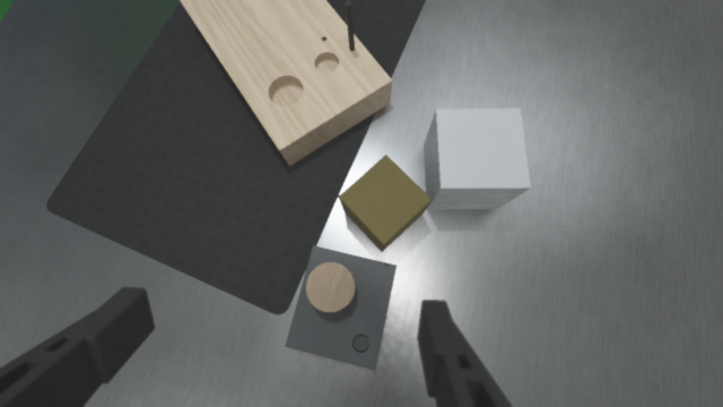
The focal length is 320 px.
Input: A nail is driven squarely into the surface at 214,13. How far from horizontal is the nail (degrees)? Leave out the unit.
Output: 90
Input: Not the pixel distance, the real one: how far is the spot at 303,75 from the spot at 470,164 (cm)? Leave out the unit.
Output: 16.0
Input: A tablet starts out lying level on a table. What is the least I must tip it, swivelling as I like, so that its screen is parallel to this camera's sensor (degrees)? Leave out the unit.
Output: 15
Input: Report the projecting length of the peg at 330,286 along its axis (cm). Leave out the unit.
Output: 2.2
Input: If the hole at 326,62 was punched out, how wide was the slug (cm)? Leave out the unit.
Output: 2.1
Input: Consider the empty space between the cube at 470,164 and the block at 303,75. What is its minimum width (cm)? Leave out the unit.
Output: 5.3
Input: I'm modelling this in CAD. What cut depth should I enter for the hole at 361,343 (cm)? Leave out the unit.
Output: 0.8
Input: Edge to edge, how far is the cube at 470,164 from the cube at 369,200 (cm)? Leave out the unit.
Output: 0.6
